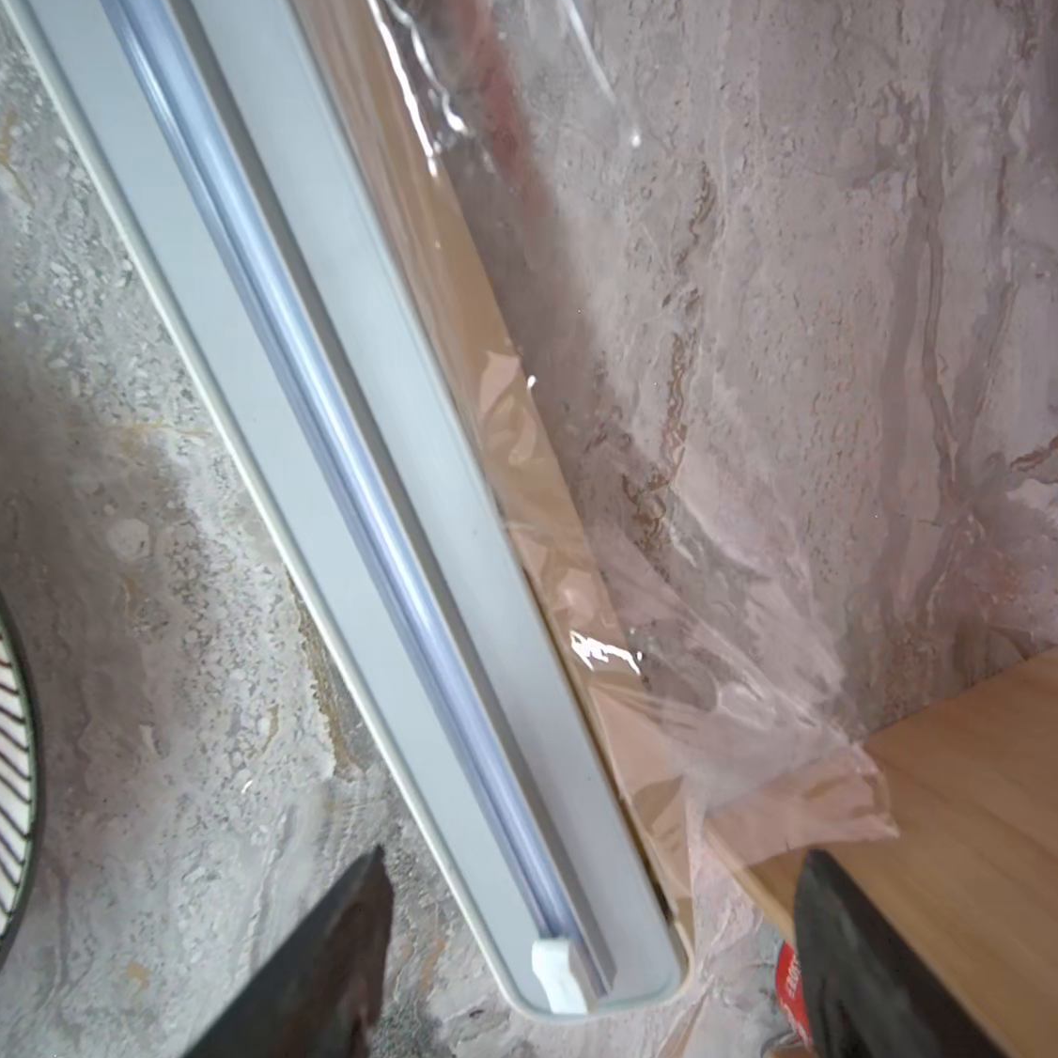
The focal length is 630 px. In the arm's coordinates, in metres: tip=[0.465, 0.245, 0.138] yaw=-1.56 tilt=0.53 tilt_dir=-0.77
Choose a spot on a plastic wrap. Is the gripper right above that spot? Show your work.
Plastic wrap: at (706, 667)
Where the gripper would land: (507, 757)
Error right in the image ~ 0.096 m
Error up in the image ~ -0.012 m, ignoring height (the point only appears above the landing spot because of the viewpoint)
Image right, in the arm's axes = (cos(yaw), sin(yaw)) = (cos(-1.56), sin(-1.56)) = (0.011, -1.000)
Image up, in the arm's axes = (-sin(yaw), cos(yaw)) = (1.000, 0.011)
Move = error right * image right + error up * image up = 0.096 * (0.011, -1.000) + (-0.012) * (1.000, 0.011) = (-0.011, -0.096) m
Target = tip + move = (0.465, 0.245) + (-0.011, -0.096) = (0.454, 0.149) m
Distance to move = sqrt((-0.011)**2 + (-0.096)**2) = 0.097 m
Lined up (within 0.02 m)? 0.097 >= 0.02, so no
